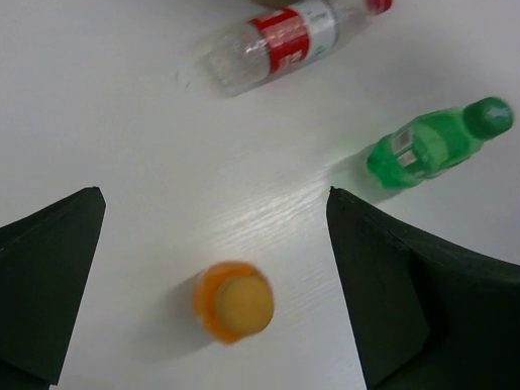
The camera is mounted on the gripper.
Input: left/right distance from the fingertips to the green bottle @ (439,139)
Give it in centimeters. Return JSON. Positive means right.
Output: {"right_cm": 18.7}
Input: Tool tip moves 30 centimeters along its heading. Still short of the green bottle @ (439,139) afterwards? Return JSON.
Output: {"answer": false}
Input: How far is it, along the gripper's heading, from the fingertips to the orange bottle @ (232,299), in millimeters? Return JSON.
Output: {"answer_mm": 11}
